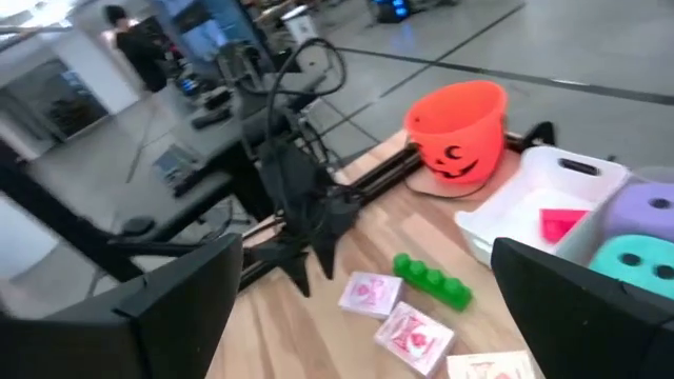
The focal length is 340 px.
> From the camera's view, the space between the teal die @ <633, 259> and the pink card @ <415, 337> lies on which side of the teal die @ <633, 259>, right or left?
left
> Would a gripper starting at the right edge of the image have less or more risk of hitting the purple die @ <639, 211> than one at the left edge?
more
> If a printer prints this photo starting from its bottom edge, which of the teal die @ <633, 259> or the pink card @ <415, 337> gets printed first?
the pink card
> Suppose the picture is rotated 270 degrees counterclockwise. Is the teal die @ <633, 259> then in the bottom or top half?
bottom
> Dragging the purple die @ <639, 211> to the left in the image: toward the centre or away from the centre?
toward the centre
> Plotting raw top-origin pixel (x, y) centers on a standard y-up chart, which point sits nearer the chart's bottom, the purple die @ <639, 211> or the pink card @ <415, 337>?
the purple die
